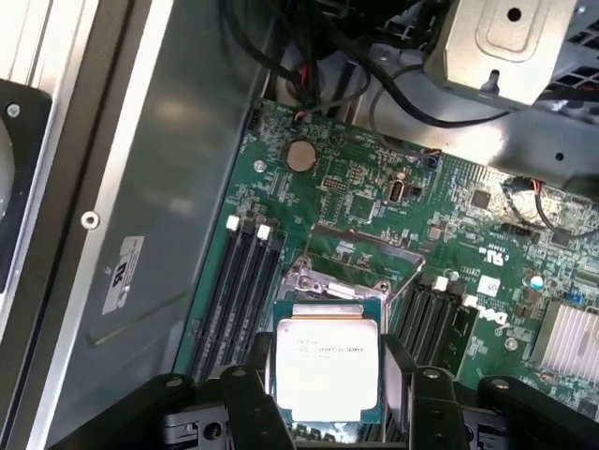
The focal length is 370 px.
more distant: pixel [99, 354] or the green motherboard near [374, 187] - The green motherboard near [374, 187].
distance between the green motherboard near [374, 187] and the cpu near [326, 367] - 0.140m.
line length pixel [553, 104] to the open metal-framed socket near [359, 246] - 0.164m.
camera range to the open metal-framed socket near [359, 246] - 0.248m.
the cpu near [326, 367] depth from viewpoint - 0.140m.
